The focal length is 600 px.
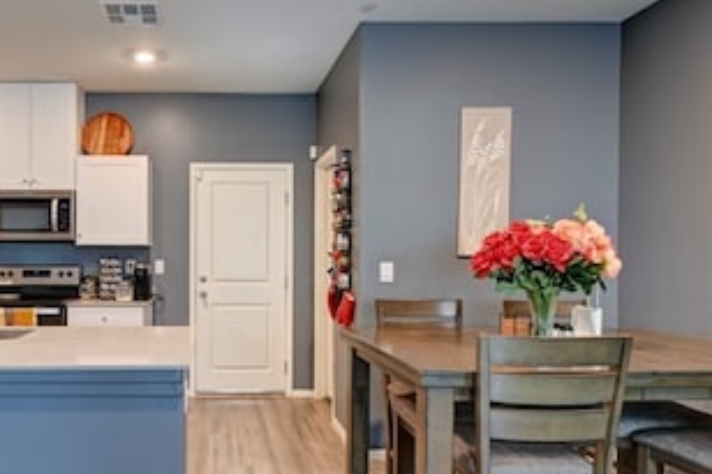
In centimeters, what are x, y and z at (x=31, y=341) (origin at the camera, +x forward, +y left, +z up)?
(230, 138, -44)

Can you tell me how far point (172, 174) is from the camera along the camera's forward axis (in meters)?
4.90

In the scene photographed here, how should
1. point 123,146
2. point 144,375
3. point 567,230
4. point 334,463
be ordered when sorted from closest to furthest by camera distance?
point 144,375
point 567,230
point 334,463
point 123,146

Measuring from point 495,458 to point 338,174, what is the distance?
2333mm

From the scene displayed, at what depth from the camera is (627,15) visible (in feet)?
13.0

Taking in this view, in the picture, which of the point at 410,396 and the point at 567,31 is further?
the point at 567,31

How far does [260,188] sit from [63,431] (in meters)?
3.28

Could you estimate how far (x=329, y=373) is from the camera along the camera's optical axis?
491 centimetres

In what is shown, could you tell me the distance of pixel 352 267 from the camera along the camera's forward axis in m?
3.89

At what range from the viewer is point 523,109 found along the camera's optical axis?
12.9ft

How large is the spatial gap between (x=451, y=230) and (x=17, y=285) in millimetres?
3264

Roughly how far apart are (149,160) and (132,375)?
2848mm

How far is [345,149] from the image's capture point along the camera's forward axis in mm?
4060

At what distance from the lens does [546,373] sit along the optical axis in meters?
2.02

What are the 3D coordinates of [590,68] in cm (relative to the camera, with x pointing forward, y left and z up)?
(405, -129, 98)

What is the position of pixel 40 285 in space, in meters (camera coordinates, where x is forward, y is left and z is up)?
(4.38, 2.53, -0.39)

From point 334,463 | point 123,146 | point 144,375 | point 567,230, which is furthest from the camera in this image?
point 123,146

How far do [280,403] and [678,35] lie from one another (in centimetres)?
349

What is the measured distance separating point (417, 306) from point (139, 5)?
2.16 meters

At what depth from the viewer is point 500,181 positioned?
3.87m

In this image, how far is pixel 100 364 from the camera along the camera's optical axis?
76.2 inches

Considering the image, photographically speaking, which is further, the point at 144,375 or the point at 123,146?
the point at 123,146

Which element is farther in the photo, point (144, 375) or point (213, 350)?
point (213, 350)
